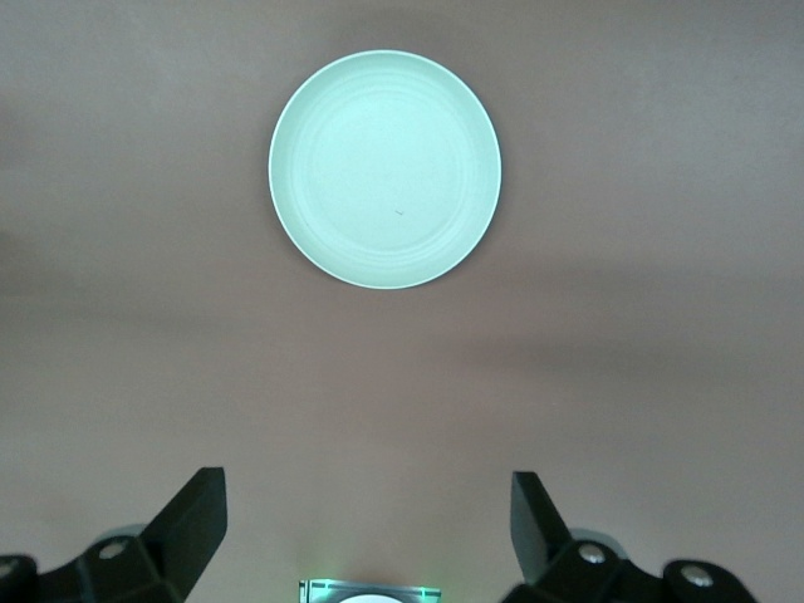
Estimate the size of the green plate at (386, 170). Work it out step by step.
Actual size ≈ 22.8 cm
Opposite edges: (384, 50), (384, 289)
Size in the image = 289 − 50 = 239 px
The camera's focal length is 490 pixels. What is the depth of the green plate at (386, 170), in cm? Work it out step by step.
Distance from the camera = focal length × actual size / size in the image = 490 × 22.8 / 239 = 46.7 cm
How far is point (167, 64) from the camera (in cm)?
46.6
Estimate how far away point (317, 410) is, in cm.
57.8
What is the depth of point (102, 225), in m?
0.513
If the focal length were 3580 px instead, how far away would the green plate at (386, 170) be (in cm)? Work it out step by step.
Distance from the camera = focal length × actual size / size in the image = 3580 × 22.8 / 239 = 341.5 cm
